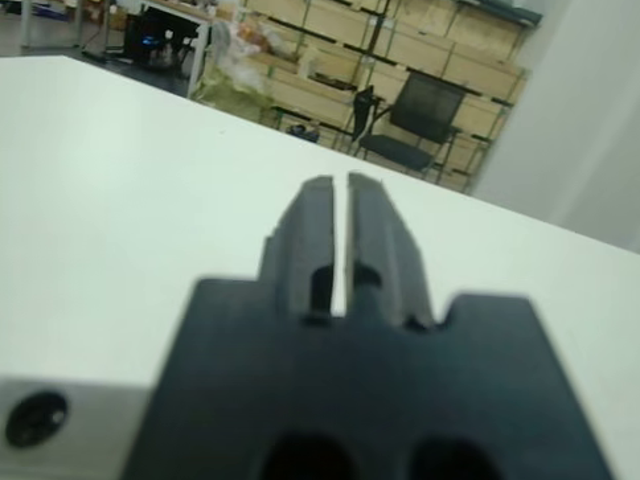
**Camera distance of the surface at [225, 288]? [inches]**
2.5

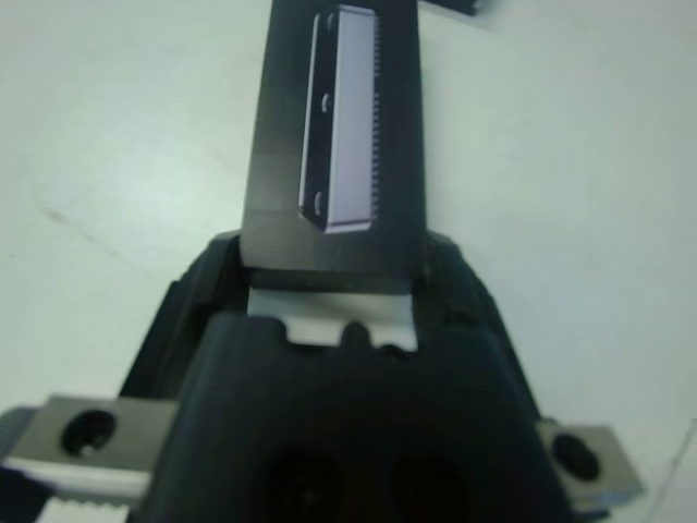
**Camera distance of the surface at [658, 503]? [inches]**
4.4

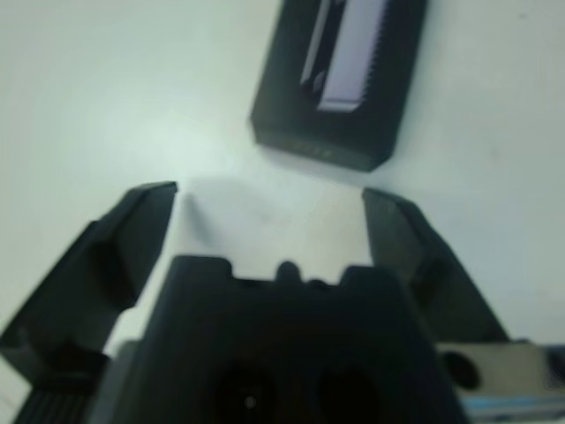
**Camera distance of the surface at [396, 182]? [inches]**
4.8

